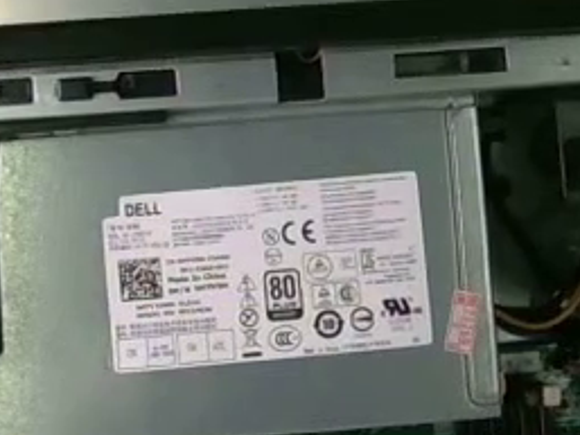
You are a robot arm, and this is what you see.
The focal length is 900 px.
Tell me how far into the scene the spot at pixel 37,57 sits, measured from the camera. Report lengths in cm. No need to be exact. Somewhere near 20 cm.
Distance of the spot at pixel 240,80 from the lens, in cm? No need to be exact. It's roughly 21 cm from the lens.
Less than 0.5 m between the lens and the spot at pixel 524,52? yes
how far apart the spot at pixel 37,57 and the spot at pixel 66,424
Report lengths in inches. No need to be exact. roughly 3 in
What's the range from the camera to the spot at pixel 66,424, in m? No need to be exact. Somewhere near 0.21 m.
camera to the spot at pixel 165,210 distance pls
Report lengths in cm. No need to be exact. The spot at pixel 165,210 sits about 22 cm away.
